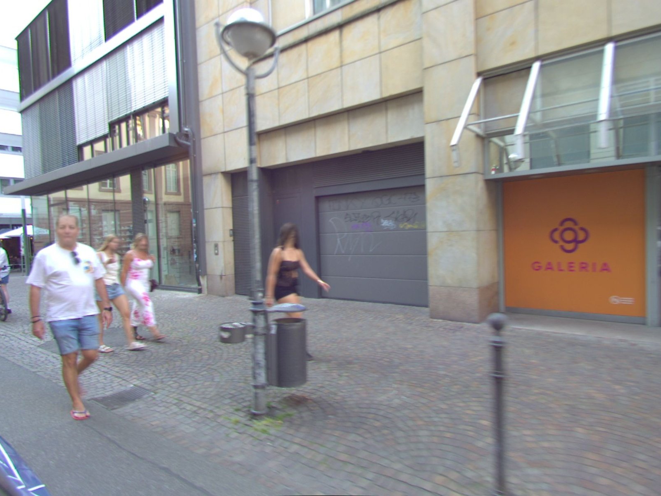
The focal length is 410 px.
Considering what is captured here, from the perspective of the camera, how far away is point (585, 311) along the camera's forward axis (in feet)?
21.4

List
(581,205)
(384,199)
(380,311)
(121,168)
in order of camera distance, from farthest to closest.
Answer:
1. (121,168)
2. (384,199)
3. (380,311)
4. (581,205)

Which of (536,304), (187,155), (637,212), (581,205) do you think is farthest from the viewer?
(187,155)

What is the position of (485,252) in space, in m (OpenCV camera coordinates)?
(2.49, 0.07, 6.62)

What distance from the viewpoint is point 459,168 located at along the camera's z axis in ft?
21.6

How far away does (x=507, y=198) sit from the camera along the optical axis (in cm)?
720

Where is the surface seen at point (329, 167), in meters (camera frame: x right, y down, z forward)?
(-0.03, -1.73, 9.08)

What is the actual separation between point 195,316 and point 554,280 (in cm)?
673

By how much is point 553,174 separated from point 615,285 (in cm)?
190

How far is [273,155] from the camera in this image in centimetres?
953

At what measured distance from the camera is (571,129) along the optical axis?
5538mm

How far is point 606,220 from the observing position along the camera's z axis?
6.29m

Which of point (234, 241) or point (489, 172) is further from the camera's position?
point (234, 241)

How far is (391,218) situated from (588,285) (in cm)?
354

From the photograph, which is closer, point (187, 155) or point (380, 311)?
point (380, 311)

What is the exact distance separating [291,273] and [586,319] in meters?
4.76

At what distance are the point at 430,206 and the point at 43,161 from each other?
58.6ft

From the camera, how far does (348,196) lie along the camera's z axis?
892 centimetres

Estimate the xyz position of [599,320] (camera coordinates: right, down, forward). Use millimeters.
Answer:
(4140, 1088, 6349)

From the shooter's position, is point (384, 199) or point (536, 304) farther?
point (384, 199)

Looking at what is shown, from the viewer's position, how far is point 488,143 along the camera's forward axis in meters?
6.65

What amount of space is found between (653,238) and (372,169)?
475cm

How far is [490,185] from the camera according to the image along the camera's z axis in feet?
22.7
